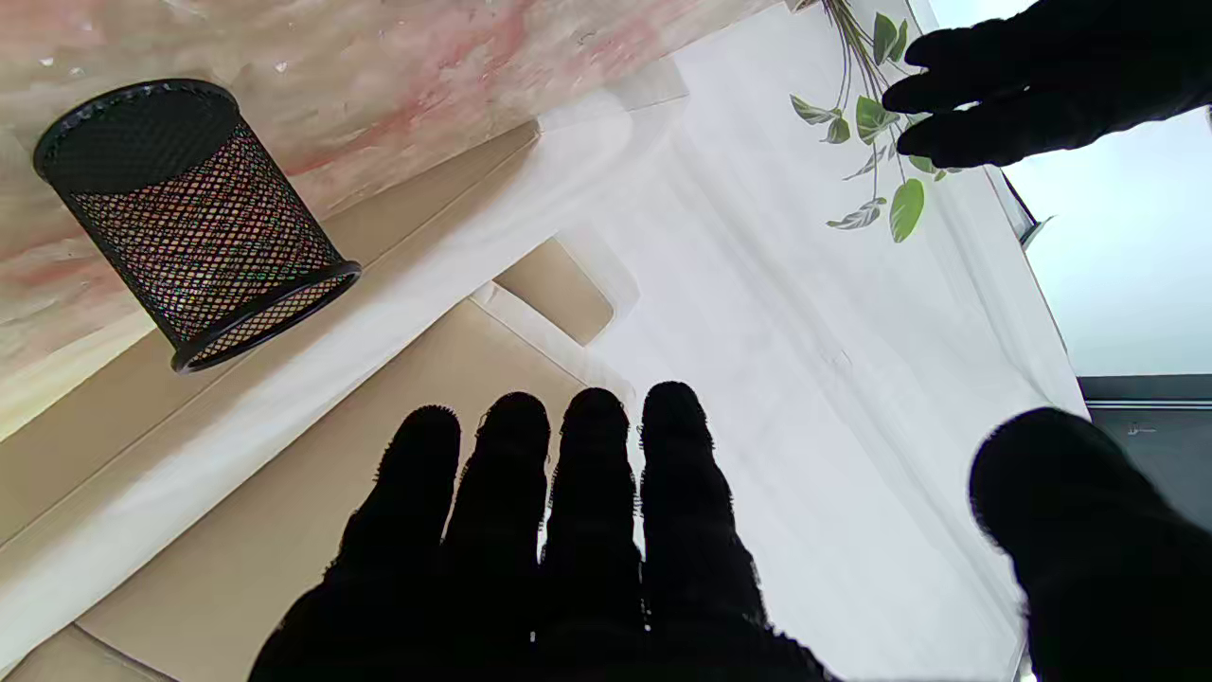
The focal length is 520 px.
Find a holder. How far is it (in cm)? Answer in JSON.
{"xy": [189, 223], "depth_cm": 21.2}
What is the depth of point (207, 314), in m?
0.21
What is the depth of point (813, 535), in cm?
69.7
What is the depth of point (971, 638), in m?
0.81
